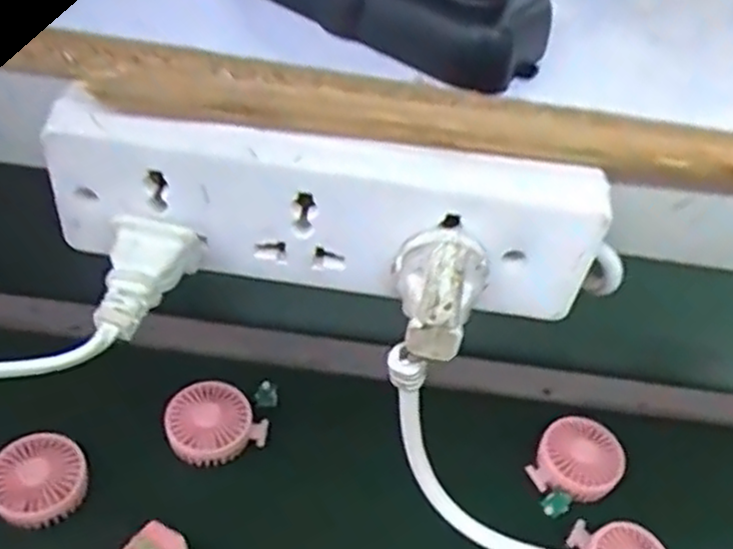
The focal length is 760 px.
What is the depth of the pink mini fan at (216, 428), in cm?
80.8
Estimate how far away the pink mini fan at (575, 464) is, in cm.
83.7
